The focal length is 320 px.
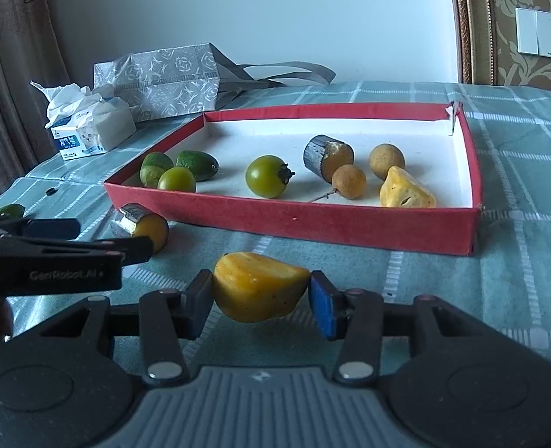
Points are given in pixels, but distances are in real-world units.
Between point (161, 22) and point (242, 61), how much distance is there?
0.283 m

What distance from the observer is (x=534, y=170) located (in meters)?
0.228

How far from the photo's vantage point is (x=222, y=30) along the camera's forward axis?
71.5 cm

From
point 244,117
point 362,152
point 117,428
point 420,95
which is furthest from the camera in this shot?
point 420,95

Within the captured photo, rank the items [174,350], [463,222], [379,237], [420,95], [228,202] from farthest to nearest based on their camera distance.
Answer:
[420,95] > [228,202] > [379,237] > [463,222] > [174,350]

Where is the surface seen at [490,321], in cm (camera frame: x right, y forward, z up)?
(11.2, 13.8, -5.3)

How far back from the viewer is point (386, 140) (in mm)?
313

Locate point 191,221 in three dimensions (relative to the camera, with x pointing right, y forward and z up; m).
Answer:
(-0.067, 0.256, 0.002)

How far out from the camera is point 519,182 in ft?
0.724

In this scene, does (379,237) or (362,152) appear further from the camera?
(362,152)

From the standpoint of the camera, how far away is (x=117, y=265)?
0.159m

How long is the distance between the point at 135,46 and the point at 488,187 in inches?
39.02

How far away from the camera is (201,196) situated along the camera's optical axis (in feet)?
0.745

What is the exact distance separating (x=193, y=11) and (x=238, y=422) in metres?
0.906

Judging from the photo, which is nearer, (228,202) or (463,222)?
(463,222)

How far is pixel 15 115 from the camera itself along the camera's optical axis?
2.463 feet

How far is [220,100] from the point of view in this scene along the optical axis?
0.511 metres

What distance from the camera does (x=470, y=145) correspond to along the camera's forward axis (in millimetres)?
214

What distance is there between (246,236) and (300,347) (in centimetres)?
10.2

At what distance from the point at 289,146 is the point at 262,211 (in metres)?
0.153

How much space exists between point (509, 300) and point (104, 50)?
1.174 metres

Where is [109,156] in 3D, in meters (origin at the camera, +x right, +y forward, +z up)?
(-0.257, 0.453, 0.101)
